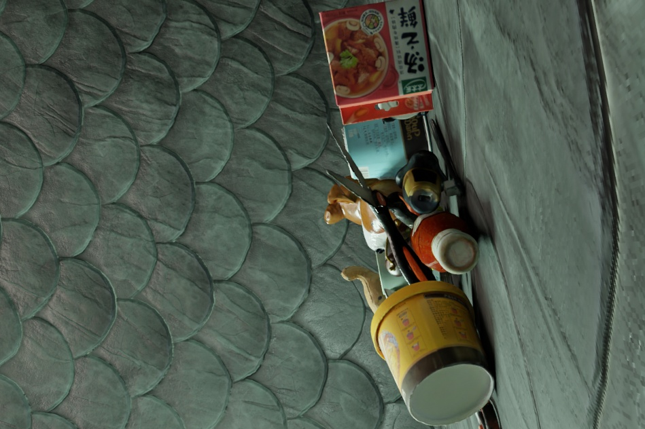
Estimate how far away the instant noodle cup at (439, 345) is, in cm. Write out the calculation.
Edges: (402, 288), (470, 416)
Physical size across the view ≈ 15.5 cm
Apparent size = √((470 - 402)² + (416 - 288)²) = 145 px
Focal length ≈ 620 px
Distance = focal length × physical size / apparent size = 620 × 15.5 / 145 = 66.3 cm
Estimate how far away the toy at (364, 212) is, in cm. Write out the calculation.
Edges: (325, 222), (403, 223)
Physical size across the view ≈ 12.0 cm
Apparent size = √((403 - 325)² + (223 - 222)²) = 78 px
Distance = focal length × physical size / apparent size = 620 × 12.0 / 78 = 95.4 cm
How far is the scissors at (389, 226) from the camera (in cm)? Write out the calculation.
Edges: (327, 124), (432, 280)
Physical size across the view ≈ 21.1 cm
Apparent size = √((432 - 327)² + (280 - 124)²) = 188 px
Distance = focal length × physical size / apparent size = 620 × 21.1 / 188 = 69.6 cm
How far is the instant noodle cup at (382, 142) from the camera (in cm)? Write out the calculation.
Edges: (344, 144), (432, 144)
Physical size across the view ≈ 12.9 cm
Apparent size = 432 - 344 = 88 px
Distance = focal length × physical size / apparent size = 620 × 12.9 / 88 = 90.9 cm
